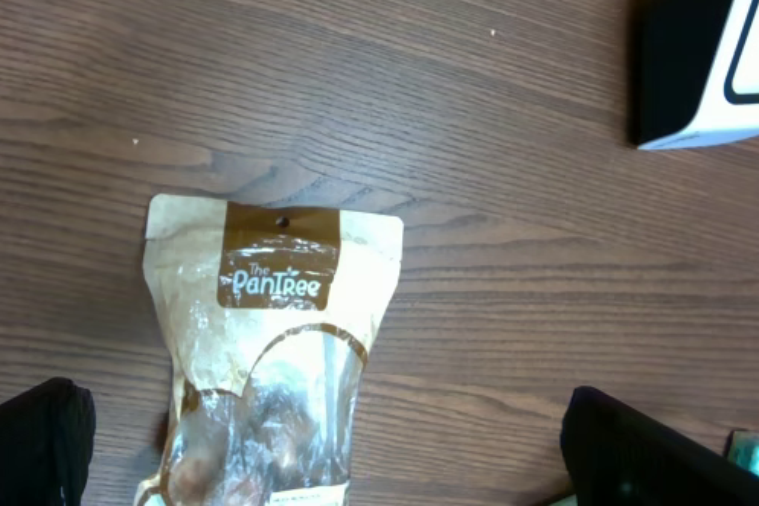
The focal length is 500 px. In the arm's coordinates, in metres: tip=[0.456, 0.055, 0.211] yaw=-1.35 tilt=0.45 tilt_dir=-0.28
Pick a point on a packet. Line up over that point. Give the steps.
Packet: at (272, 279)
Going straight down, the gripper lands at: (243, 270)
Offset right in the image: about 0.017 m
Offset up in the image: about -0.006 m
Image right, in the arm's axes = (cos(yaw), sin(yaw)) = (cos(-1.35), sin(-1.35)) = (0.219, -0.976)
Image up, in the arm's axes = (-sin(yaw), cos(yaw)) = (0.976, 0.219)
Move = offset right * image right + offset up * image up = 0.017 * (0.219, -0.976) + (-0.006) * (0.976, 0.219) = (-0.002, -0.018) m
Target = tip + move = (0.456, 0.055) + (-0.002, -0.018) = (0.454, 0.037) m
Distance to move = sqrt((-0.002)^2 + (-0.018)^2) = 0.018 m
Lined up before the move (within 0.02 m)? 0.018 < 0.02, so yes
